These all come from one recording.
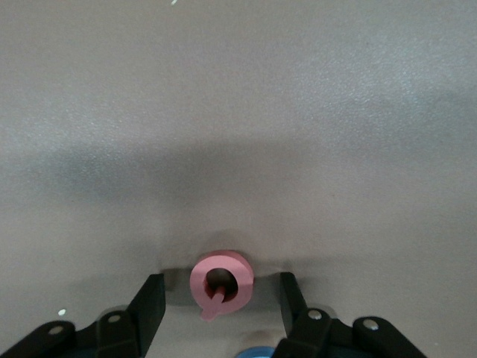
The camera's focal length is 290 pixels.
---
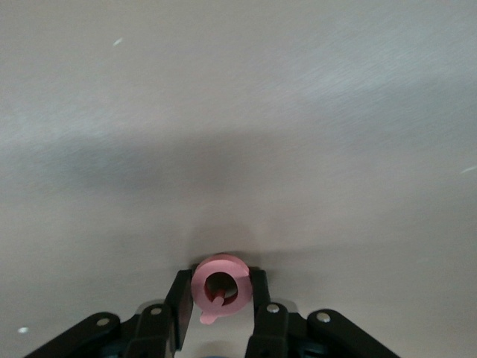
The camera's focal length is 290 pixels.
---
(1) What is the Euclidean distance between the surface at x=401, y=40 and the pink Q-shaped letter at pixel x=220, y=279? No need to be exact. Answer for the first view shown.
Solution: 15 cm
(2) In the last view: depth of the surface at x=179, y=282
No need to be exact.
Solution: 14 cm
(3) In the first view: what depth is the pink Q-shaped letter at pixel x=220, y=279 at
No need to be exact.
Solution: 15 cm
